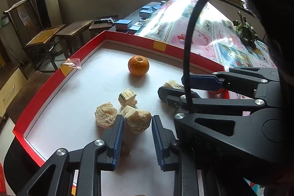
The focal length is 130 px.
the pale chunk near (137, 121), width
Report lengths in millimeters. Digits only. 26
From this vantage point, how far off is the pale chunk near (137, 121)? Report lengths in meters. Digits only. 0.11
